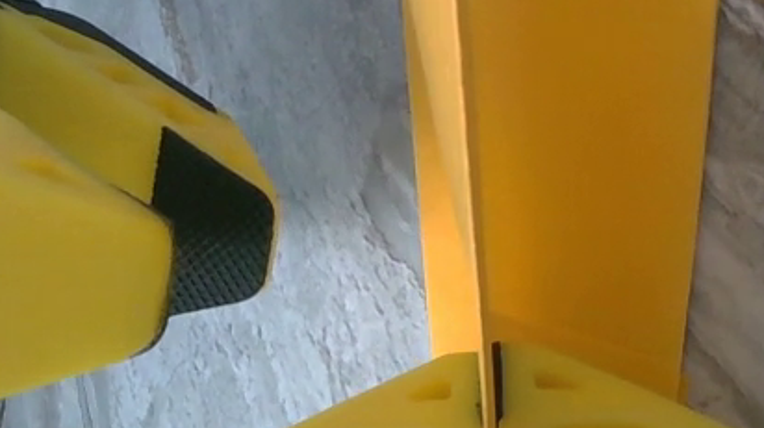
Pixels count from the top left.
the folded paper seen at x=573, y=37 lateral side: right
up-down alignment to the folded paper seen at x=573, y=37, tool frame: up by 4 cm
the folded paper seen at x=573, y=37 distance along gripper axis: 3 cm
